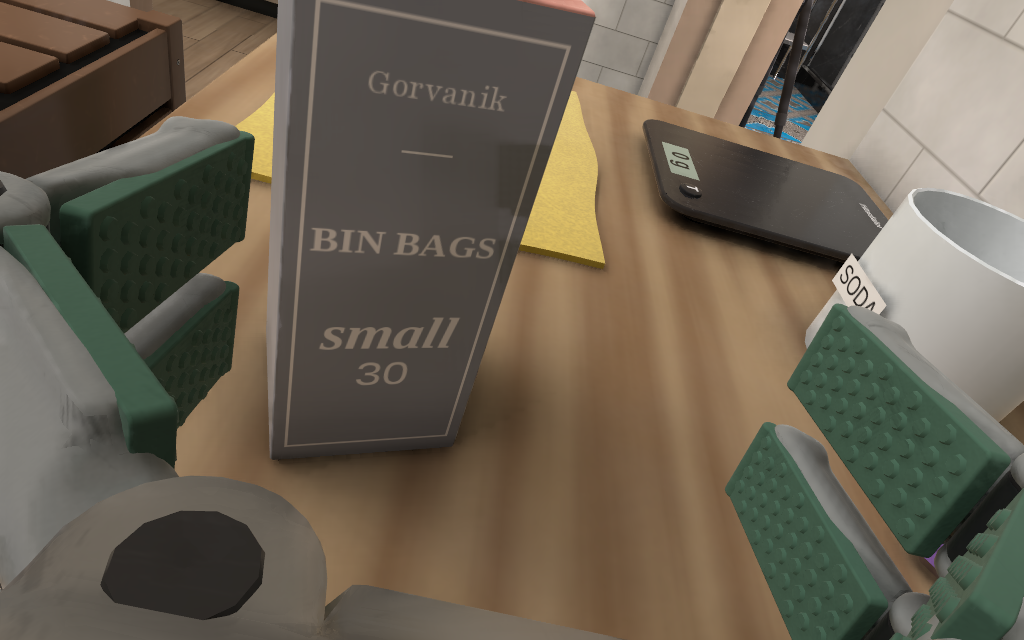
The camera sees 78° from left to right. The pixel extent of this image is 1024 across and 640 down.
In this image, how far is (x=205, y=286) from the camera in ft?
0.385

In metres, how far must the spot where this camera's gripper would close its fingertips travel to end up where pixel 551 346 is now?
0.196

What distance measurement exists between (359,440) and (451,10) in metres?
0.155

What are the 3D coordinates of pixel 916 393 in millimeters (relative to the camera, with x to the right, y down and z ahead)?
(63, 11, 99)

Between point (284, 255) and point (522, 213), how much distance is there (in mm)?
68

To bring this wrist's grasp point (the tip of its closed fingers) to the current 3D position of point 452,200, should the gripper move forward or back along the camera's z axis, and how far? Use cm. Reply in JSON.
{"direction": "forward", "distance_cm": 4.9}

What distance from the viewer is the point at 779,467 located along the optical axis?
0.127m

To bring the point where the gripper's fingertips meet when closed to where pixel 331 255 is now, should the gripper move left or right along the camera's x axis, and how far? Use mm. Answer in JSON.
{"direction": "left", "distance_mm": 53}

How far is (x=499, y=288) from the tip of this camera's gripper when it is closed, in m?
0.078

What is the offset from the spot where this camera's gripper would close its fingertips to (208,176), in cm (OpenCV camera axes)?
(-4.8, -2.5, -3.3)

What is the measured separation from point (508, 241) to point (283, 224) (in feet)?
0.213

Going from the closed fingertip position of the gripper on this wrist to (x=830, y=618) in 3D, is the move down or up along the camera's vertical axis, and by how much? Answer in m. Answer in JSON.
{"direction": "down", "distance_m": 0.046}

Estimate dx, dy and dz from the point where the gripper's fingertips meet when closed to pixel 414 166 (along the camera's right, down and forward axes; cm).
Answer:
(-2.8, -4.4, 3.8)

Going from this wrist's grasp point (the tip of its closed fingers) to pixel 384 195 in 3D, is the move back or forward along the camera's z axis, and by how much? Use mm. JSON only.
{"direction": "forward", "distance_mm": 41}

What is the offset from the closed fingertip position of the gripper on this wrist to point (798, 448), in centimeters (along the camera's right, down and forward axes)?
(5.6, 2.3, 0.0)

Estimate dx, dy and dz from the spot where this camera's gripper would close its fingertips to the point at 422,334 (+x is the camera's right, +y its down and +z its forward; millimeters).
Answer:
(-32, 2, 81)

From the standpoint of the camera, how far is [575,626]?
21.5 centimetres

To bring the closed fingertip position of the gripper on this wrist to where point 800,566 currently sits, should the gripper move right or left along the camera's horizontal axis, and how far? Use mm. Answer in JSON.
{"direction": "right", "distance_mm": 50}

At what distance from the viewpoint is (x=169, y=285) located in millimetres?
95

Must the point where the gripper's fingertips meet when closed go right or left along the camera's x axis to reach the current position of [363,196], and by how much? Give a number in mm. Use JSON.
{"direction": "left", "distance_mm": 42}
